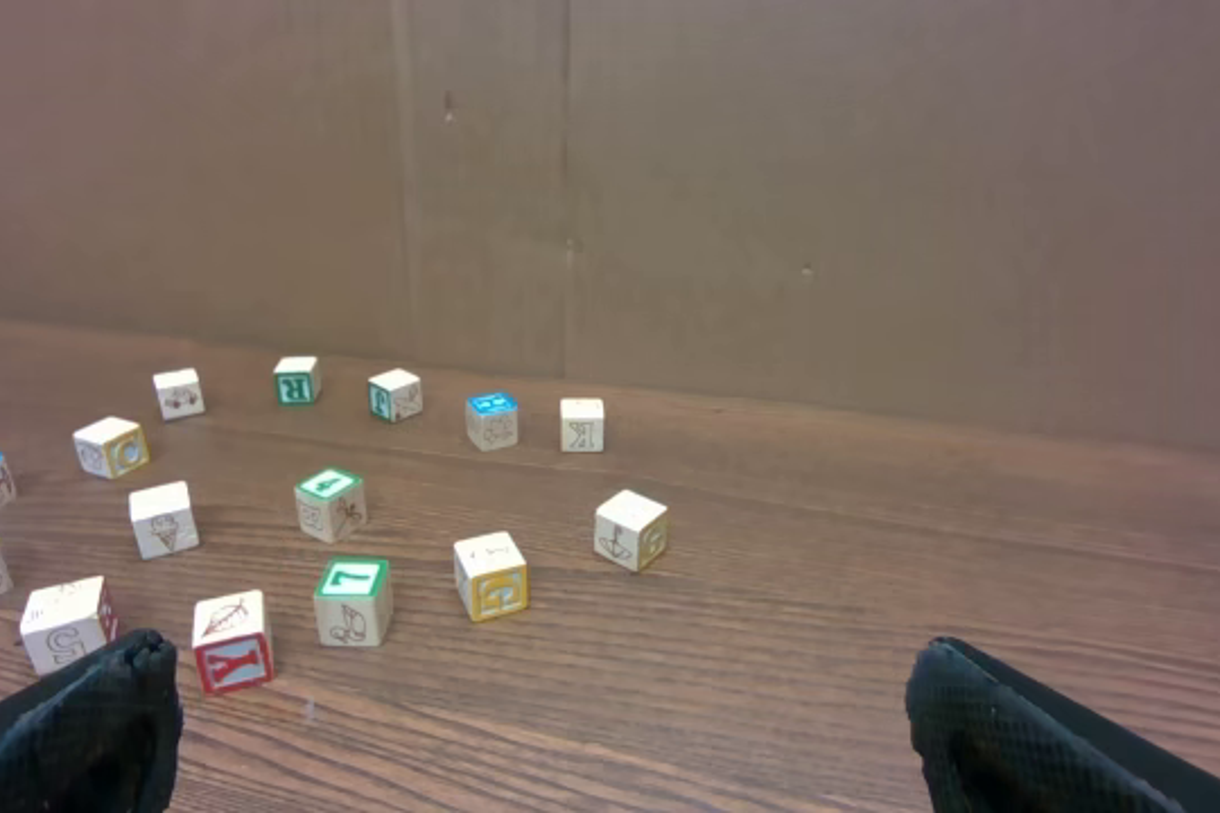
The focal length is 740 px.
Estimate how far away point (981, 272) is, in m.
0.524
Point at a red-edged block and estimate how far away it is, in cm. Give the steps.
Position in the image: (233, 665)
Opposite edges: (223, 596), (241, 687)
Apparent size = √((241 − 223)² + (687 − 596)²) = 93 px
Physical size ≈ 4.1 cm
Depth = focal length × physical size ÷ apparent size = 740 × 4.1 ÷ 93 = 32.6 cm
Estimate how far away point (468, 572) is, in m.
0.359
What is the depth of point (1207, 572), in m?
0.403
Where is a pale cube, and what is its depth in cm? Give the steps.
Position in the image: (163, 518)
Opposite edges: (155, 489), (170, 552)
Apparent size = √((170 − 155)² + (552 − 489)²) = 65 px
Physical size ≈ 3.8 cm
Depth = focal length × physical size ÷ apparent size = 740 × 3.8 ÷ 65 = 43.3 cm
